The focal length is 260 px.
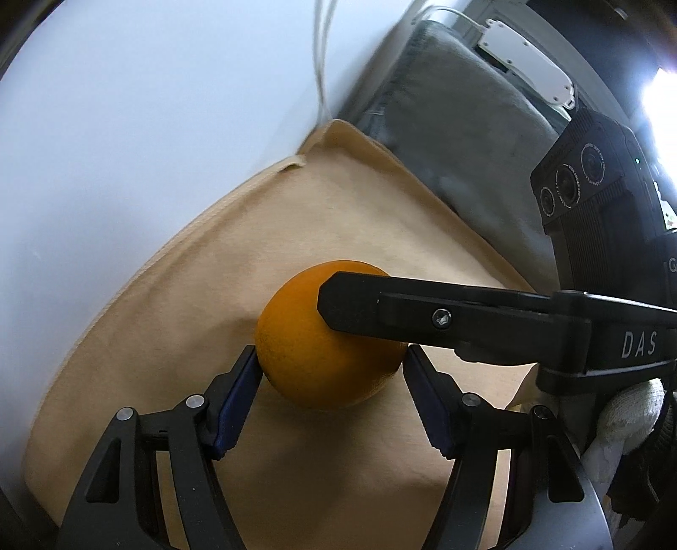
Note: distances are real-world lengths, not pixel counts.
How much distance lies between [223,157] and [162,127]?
0.062m

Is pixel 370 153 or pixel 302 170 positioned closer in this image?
pixel 302 170

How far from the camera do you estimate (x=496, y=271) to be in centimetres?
29.6

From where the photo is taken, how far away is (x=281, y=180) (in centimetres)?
21.7

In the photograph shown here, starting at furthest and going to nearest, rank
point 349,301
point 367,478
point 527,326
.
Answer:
point 367,478, point 349,301, point 527,326

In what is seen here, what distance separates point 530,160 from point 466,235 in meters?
0.128

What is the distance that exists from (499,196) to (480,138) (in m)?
0.070

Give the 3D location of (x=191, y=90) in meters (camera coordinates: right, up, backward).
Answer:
(-0.060, 0.081, -0.076)

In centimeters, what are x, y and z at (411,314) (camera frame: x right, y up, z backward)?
(2.0, -0.9, -6.5)

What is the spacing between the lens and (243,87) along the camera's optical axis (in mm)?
103

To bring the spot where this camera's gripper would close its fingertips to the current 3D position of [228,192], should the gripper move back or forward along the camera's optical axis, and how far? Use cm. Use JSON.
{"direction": "forward", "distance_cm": 4.3}

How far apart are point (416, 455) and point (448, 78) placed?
34.4 cm

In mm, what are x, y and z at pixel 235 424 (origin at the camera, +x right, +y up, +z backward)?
(-33, -50, -75)

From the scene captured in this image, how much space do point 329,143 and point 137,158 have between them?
209 millimetres

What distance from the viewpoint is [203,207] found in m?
0.156

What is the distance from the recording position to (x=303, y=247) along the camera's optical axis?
0.636 ft

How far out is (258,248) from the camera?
0.582 feet

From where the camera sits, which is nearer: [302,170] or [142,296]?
[142,296]

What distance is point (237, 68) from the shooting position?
0.288ft

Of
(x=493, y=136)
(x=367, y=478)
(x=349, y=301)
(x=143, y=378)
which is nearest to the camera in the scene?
(x=349, y=301)

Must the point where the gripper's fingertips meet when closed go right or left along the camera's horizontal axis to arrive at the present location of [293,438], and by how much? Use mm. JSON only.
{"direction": "left", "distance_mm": 22}

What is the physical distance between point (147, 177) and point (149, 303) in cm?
7.4

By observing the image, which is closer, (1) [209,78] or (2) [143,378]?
(1) [209,78]

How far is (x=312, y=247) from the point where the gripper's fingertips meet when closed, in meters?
0.091

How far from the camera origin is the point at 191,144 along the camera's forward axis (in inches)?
4.08

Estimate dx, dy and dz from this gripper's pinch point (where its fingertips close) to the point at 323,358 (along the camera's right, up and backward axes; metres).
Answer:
(-0.003, 0.008, 0.045)

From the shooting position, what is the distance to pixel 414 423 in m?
0.159
